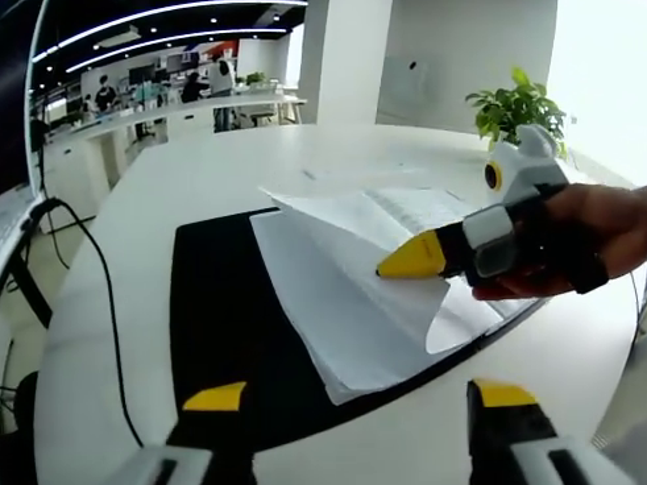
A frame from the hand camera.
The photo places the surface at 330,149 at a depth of 28.7 inches.
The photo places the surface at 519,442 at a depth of 2.0 inches.
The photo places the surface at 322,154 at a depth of 26.5 inches.
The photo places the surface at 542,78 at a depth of 62.4 inches.
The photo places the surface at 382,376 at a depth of 7.5 inches.
